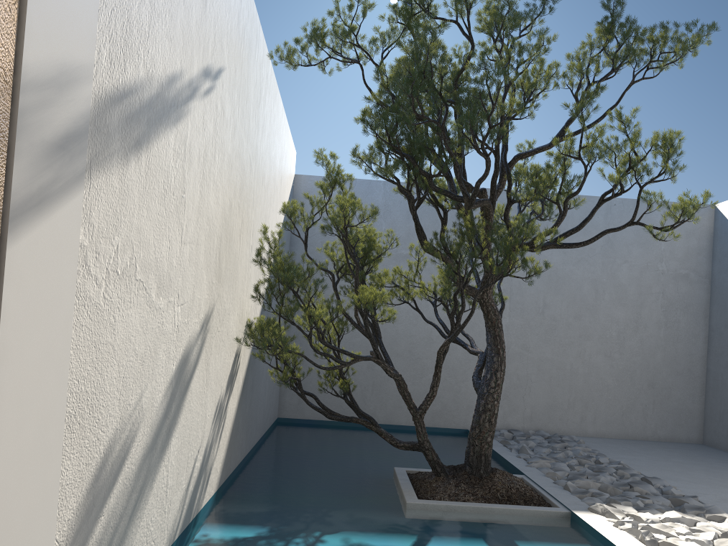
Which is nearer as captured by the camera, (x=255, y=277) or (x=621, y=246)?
(x=255, y=277)

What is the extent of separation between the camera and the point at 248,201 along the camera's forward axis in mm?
4254

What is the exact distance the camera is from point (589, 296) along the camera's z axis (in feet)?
23.8

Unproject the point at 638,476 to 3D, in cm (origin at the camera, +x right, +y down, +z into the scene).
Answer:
(217, 160, 491)

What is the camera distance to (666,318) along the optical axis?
23.8 feet

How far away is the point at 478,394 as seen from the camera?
4179mm

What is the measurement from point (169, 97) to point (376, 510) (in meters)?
2.54

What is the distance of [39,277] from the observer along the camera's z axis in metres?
1.45

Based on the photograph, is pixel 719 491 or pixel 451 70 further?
pixel 719 491

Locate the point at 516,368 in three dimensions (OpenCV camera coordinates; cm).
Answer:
(173, 108, 716)

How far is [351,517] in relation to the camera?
11.4 ft

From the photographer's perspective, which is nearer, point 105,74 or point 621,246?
point 105,74

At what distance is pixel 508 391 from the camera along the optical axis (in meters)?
7.13

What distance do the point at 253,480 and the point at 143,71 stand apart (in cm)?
293

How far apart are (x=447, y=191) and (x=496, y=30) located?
1136 mm

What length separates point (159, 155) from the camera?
2.31m

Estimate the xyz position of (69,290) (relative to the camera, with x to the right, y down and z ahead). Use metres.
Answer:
(-0.74, 0.04, 1.61)

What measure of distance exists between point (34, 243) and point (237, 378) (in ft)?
9.50

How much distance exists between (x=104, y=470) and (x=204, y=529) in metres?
1.40

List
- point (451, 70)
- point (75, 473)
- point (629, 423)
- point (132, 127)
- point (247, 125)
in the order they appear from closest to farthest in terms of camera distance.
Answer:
point (75, 473), point (132, 127), point (451, 70), point (247, 125), point (629, 423)

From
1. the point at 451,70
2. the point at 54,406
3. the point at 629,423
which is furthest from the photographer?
the point at 629,423

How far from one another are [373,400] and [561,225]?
293 cm

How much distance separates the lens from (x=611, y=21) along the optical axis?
3931 millimetres
